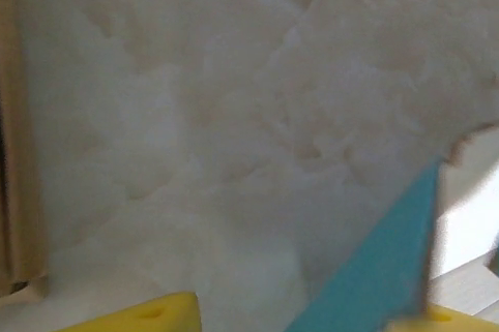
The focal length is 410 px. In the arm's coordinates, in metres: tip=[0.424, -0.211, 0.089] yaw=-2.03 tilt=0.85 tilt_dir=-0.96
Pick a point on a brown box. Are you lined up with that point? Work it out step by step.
Brown box: at (3, 233)
Spot straight below the gripper: (201, 299)
Gap right in the image ≈ -0.061 m
Gap up in the image ≈ 0.018 m
Image right, in the arm's axes = (cos(yaw), sin(yaw)) = (cos(-2.03), sin(-2.03)) = (-0.443, -0.896)
Image up, in the arm's axes = (-sin(yaw), cos(yaw)) = (0.896, -0.443)
Move = gap right × image right + gap up × image up = -0.061 × (-0.443, -0.896) + 0.018 × (0.896, -0.443) = (0.043, 0.047) m
New position = tip + move = (0.424, -0.211) + (0.043, 0.047) = (0.467, -0.164) m
Length of the move = √(0.043² + 0.047²) = 0.064 m
Lined up (within 0.02 m)? 0.064 ≥ 0.02, so no
